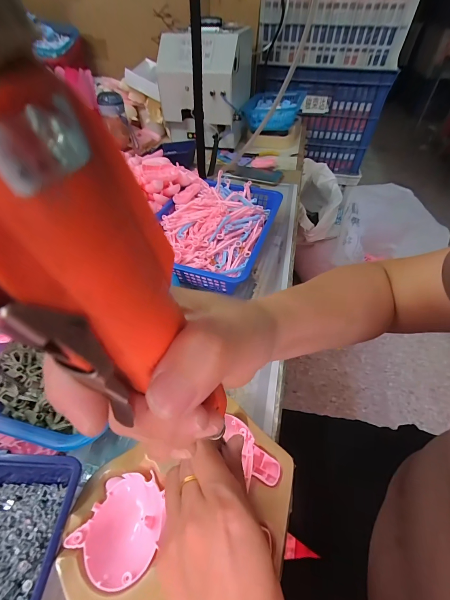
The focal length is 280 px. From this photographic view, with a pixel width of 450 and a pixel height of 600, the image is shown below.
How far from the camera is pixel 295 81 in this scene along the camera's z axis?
105.6cm

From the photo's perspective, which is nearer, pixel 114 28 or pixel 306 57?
pixel 114 28

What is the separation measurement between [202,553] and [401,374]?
47.20 inches

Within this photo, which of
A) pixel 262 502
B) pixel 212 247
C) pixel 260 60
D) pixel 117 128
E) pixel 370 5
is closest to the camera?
pixel 262 502

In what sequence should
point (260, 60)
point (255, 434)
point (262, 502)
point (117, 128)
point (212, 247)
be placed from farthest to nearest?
point (260, 60), point (117, 128), point (212, 247), point (255, 434), point (262, 502)

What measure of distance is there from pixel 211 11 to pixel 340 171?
837 mm

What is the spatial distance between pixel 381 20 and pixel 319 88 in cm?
24.8

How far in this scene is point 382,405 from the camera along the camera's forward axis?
104.9cm

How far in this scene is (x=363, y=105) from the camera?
44.18 inches

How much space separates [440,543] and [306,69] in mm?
1327

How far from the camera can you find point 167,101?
0.76 metres

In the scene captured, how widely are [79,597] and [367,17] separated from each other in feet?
4.78

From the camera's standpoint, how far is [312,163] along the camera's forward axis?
115.1cm

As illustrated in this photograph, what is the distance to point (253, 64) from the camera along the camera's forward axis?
2.966 feet

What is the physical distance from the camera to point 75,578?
201 millimetres

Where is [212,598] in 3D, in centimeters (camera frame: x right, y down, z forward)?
(-0.7, 16.8, 15.6)

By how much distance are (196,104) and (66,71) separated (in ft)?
1.19

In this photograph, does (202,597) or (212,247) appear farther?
(212,247)

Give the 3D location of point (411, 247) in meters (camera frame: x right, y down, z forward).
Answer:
(0.862, -0.244, 1.281)

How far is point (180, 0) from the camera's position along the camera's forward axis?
692mm

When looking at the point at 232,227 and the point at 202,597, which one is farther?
the point at 232,227

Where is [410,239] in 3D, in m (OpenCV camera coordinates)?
(0.833, -0.272, 1.243)

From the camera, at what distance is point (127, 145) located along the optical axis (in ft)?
2.76
